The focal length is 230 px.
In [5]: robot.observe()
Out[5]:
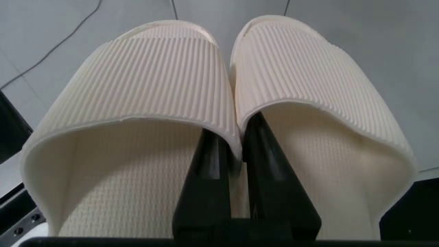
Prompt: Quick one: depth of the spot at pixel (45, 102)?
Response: About 79.0 centimetres.

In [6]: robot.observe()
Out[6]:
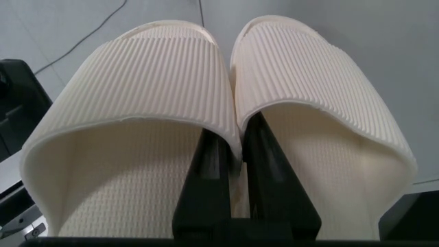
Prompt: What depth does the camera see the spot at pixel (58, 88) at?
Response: It's 85.9 centimetres away.

